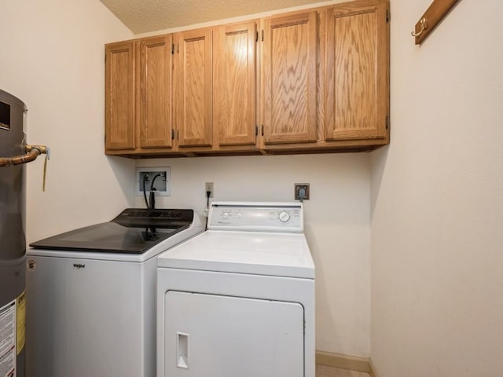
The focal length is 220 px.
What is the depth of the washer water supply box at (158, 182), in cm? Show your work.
Endpoints: (136, 181), (170, 181)
Real size ≈ 30.4 cm
Size in pixels = 170 - 136 = 34 px
Depth = focal length × real size / size in pixels = 220 × 30.4 / 34 = 196.7 cm
